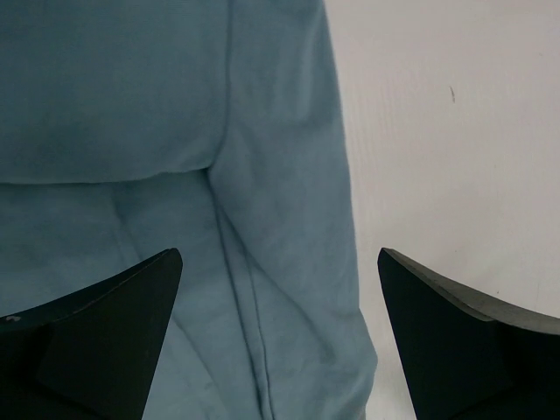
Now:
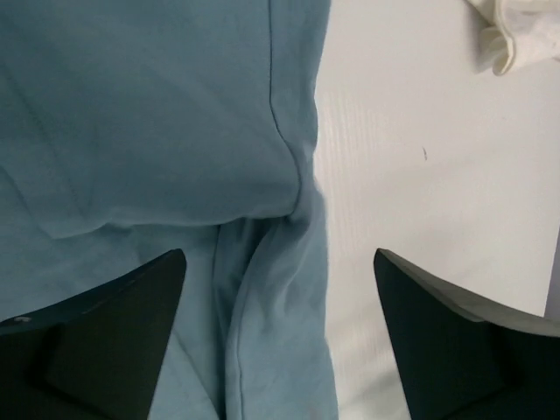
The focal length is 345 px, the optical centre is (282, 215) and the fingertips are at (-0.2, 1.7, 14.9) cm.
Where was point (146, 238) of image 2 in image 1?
[119, 193]
